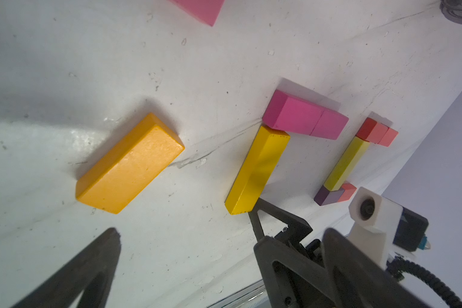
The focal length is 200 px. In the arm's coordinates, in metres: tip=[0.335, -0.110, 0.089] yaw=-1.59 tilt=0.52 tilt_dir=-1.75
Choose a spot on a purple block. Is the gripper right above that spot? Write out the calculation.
Purple block: pixel (328, 196)
Spot straight below the gripper: (175, 152)
Gap right in the image ≈ 0.226 m
Gap up in the image ≈ -0.166 m
Image right, in the arm's axes = (cos(yaw), sin(yaw)) = (cos(-1.59), sin(-1.59)) = (-0.019, -1.000)
Image up, in the arm's axes = (-sin(yaw), cos(yaw)) = (1.000, -0.019)
Move = gap right · image right + gap up · image up = 0.226 · (-0.019, -1.000) + (-0.166) · (1.000, -0.019) = (-0.170, -0.223) m
Target = tip + move = (0.335, -0.110) + (-0.170, -0.223) = (0.165, -0.333) m
Length of the move = √((-0.170)² + (-0.223)²) = 0.280 m
Lined up (within 0.02 m)? 0.280 ≥ 0.02, so no
